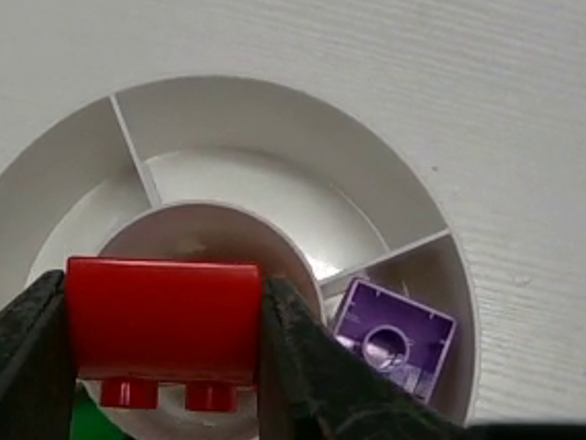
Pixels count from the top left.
Question: How far is the spot at pixel (545, 179) from where the picture was taken?
Answer: 33.2 cm

Question: How far back from the lens is the spot at pixel (255, 297)?
Answer: 13.3 cm

Question: Which lies at the greater depth: the spot at pixel (523, 25) or the spot at pixel (221, 278)?
Answer: The spot at pixel (523, 25)

Question: depth check: the spot at pixel (163, 412) vs the spot at pixel (531, 342), which is farther
Answer: The spot at pixel (531, 342)

Question: Taking 6 cm as the threshold, is the spot at pixel (116, 330) beyond it from the camera? Write 1 for yes and 0 for no.
Answer: 1

Question: The spot at pixel (531, 342) to the spot at pixel (116, 330), how far?
Answer: 22.3 cm

